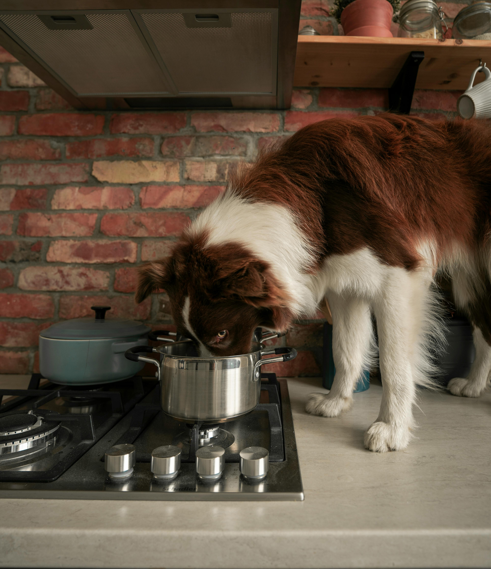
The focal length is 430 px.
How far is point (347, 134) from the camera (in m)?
0.769
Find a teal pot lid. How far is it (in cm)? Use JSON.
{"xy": [95, 328], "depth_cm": 86.4}
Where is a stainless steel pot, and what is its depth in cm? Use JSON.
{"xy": [208, 380], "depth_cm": 65.6}
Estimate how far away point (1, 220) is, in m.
1.081
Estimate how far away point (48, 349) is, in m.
0.838
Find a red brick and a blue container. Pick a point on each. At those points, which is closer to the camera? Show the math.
Red brick: at (113, 301), depth ≈ 107.3 cm
Blue container: at (330, 363), depth ≈ 97.0 cm
Compare the depths: 97.0 < 107.3
Closer to the camera: blue container
